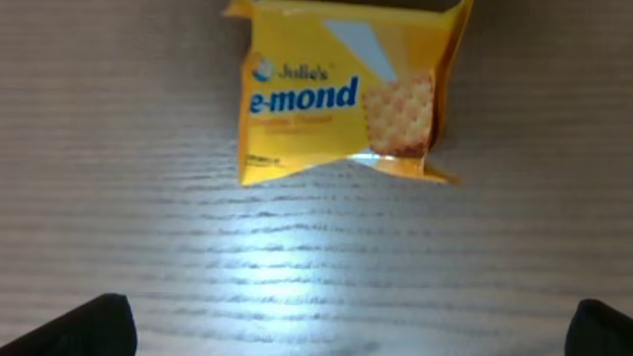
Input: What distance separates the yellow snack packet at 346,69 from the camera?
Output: Around 13.5 cm.
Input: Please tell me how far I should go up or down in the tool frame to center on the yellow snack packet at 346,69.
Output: Up 3.5 cm.
